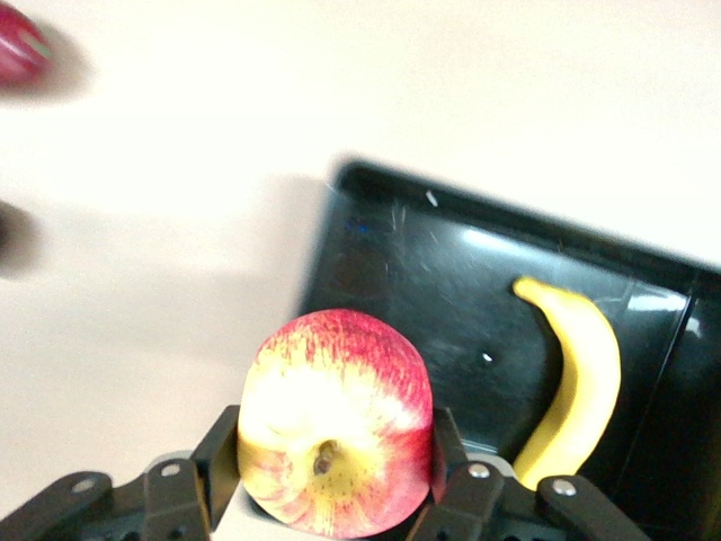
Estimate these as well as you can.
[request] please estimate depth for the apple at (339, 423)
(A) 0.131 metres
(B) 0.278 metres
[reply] (A) 0.131 metres
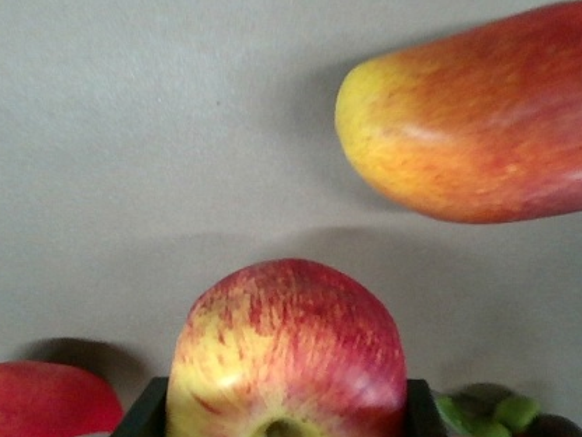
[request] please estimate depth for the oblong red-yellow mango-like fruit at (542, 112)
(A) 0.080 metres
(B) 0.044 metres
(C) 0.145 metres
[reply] (C) 0.145 metres
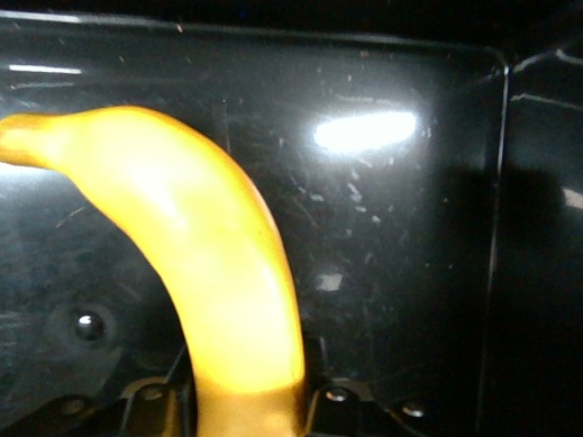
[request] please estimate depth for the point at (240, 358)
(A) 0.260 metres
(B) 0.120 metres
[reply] (B) 0.120 metres
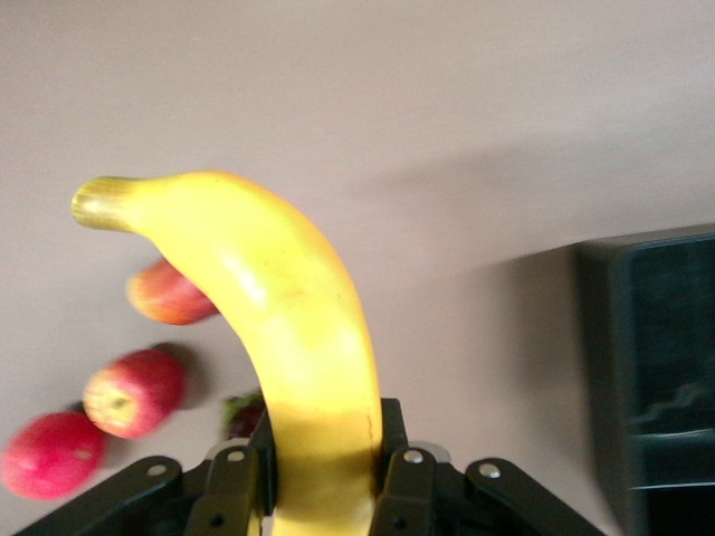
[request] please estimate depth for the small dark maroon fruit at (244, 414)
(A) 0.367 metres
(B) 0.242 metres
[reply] (A) 0.367 metres
